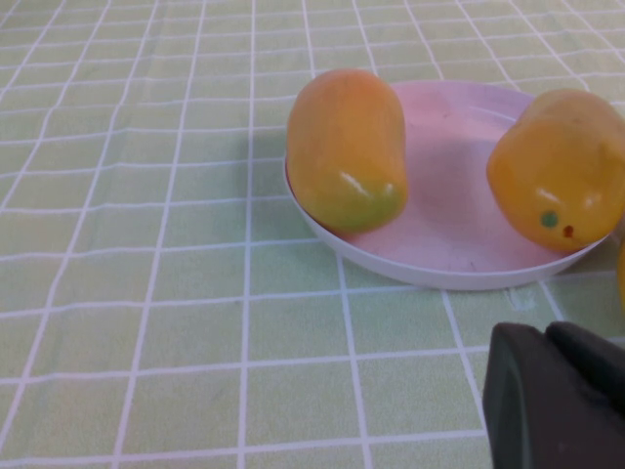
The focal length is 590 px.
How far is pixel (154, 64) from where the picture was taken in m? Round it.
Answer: about 0.49 meters
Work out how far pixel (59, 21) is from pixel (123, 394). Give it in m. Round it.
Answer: about 0.44 meters
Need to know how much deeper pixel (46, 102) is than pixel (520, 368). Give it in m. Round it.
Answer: about 0.36 meters
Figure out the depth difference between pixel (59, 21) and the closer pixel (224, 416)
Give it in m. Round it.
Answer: about 0.32 meters
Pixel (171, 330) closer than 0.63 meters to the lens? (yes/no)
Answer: yes
